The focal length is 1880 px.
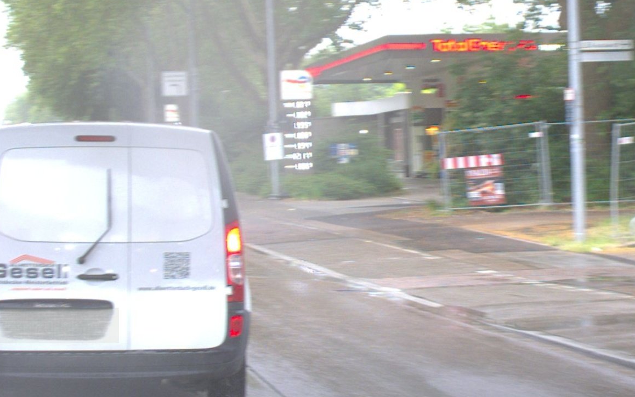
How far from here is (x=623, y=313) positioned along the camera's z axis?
19196 mm

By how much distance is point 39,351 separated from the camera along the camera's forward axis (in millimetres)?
10312

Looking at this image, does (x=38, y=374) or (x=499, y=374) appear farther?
(x=499, y=374)

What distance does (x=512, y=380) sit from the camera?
1381cm

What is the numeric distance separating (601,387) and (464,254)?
17026 millimetres

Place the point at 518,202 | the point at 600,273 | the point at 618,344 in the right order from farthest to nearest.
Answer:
the point at 518,202
the point at 600,273
the point at 618,344

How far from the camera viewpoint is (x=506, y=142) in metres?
43.5

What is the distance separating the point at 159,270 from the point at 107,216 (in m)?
0.41

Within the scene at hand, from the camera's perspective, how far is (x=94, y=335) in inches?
407

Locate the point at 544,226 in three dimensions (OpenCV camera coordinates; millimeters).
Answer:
(4408, 545, 36346)

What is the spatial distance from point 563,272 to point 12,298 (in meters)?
16.8

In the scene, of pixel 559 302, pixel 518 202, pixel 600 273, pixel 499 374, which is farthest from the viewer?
pixel 518 202

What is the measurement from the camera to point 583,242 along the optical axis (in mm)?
31294

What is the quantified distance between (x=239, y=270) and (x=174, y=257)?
0.38 m

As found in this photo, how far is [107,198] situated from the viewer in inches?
409

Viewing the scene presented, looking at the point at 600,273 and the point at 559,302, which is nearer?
the point at 559,302

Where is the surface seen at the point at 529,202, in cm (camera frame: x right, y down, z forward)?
(488, 10, 4303)

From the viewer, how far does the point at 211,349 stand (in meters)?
10.5

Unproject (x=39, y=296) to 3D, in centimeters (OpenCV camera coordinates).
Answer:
(-152, 53, 1033)

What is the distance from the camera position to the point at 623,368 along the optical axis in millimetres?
14724

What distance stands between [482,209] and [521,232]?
8431mm

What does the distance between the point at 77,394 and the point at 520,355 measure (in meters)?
5.96

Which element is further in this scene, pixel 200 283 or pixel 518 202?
pixel 518 202
